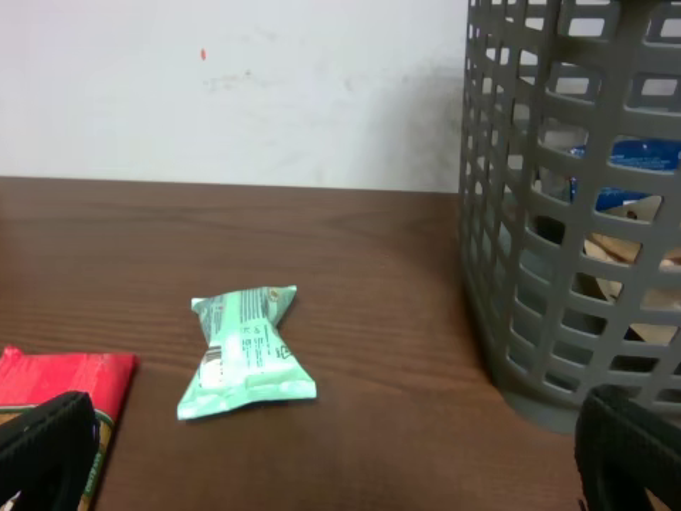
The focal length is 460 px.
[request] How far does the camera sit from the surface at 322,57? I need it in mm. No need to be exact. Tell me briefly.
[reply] 553 mm from the camera.
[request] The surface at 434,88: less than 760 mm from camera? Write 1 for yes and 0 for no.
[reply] 1
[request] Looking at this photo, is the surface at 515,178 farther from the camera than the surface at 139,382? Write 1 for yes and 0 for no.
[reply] 0
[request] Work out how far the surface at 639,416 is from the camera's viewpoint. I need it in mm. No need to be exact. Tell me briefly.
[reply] About 74 mm.
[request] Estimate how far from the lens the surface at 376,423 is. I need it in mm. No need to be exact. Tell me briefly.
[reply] About 304 mm from the camera.
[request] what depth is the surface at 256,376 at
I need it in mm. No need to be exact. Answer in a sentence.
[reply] I'd say 294 mm.
